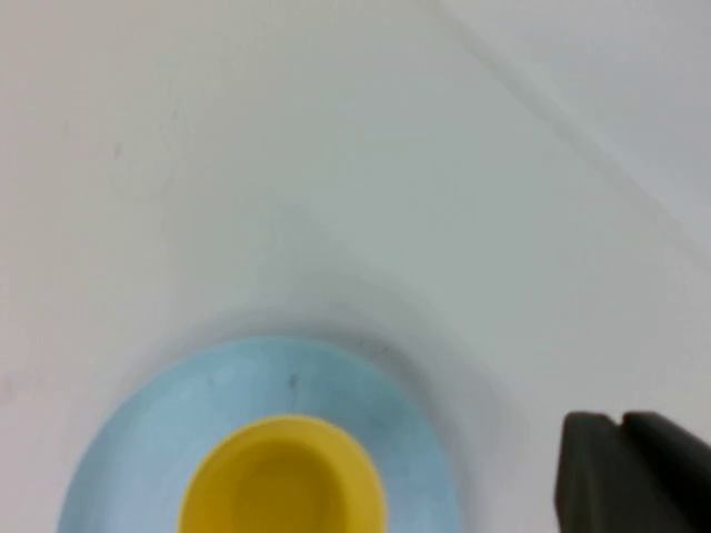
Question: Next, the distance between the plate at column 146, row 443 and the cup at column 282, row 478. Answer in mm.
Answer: 68 mm

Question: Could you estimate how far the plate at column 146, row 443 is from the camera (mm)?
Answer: 325 mm

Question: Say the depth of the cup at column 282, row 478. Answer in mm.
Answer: 325 mm

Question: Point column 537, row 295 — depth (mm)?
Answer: 370 mm

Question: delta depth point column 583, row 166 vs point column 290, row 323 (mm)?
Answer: 52 mm

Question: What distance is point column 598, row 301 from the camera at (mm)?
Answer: 373 mm

